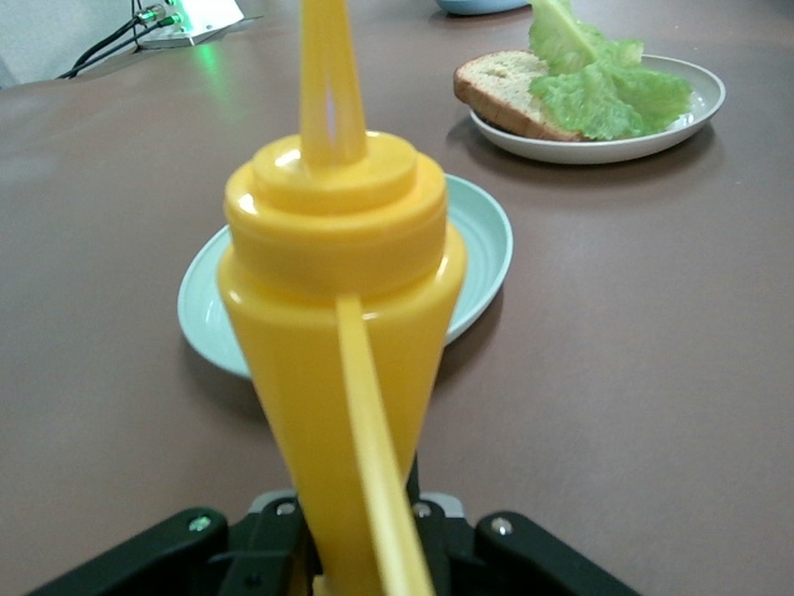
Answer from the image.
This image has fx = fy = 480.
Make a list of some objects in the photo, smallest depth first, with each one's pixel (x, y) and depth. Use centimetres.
1. white plate: [483, 224]; 29.8 cm
2. green lettuce leaf: [594, 86]; 36.8 cm
3. white plate: [709, 92]; 37.9 cm
4. bread slice: [495, 86]; 39.9 cm

